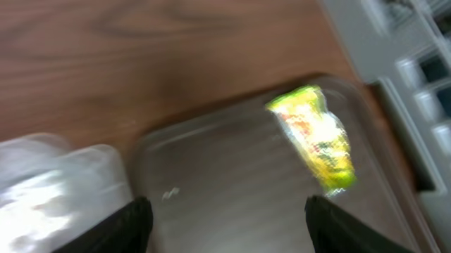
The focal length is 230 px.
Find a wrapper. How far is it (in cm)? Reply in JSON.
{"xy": [312, 126], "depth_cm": 27.3}
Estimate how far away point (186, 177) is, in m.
0.254
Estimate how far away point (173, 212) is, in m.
0.245
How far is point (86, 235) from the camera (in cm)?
6.2
